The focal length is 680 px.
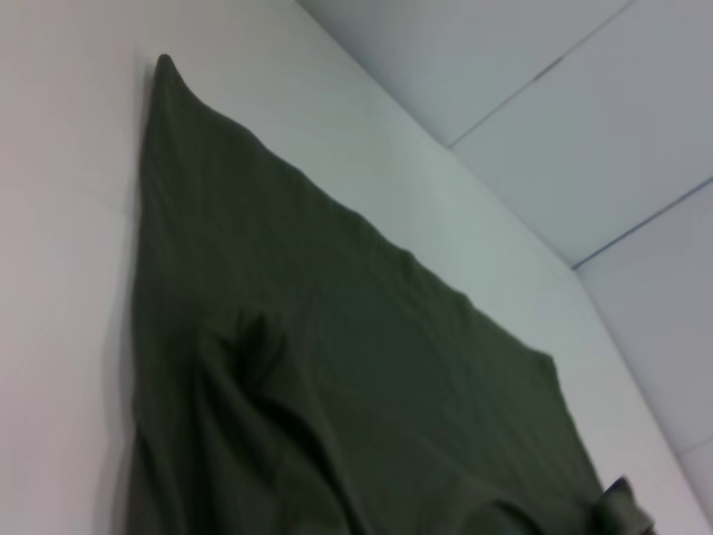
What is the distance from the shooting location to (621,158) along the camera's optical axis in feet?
3.413

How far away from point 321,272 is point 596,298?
0.812 m

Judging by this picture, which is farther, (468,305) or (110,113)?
(468,305)

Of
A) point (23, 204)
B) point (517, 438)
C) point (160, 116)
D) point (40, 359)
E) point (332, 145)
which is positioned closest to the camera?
point (40, 359)

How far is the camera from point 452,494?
412 mm

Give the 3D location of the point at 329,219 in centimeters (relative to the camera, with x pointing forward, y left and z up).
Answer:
(51.5, 1.5, 4.0)

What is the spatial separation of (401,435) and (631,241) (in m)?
0.870

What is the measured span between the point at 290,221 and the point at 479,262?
14.19 inches

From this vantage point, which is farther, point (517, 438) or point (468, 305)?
point (468, 305)

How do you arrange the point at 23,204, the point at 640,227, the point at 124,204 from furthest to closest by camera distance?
1. the point at 640,227
2. the point at 124,204
3. the point at 23,204

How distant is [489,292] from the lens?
0.731 m

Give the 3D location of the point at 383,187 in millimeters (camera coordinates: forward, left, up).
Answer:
(669, -34, 83)

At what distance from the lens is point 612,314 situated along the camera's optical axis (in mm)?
1109

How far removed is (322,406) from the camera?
14.29 inches

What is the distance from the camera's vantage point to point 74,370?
0.258 m

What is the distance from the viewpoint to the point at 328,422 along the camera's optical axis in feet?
1.156

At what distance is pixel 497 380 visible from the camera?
58.5 centimetres

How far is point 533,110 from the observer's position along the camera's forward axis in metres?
0.965

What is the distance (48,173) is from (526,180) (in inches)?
33.35

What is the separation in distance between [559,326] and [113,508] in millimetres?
733

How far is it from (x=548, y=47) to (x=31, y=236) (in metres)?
0.785

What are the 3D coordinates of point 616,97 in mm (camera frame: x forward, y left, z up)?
(965, -377, 246)

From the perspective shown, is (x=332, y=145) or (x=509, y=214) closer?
(x=332, y=145)
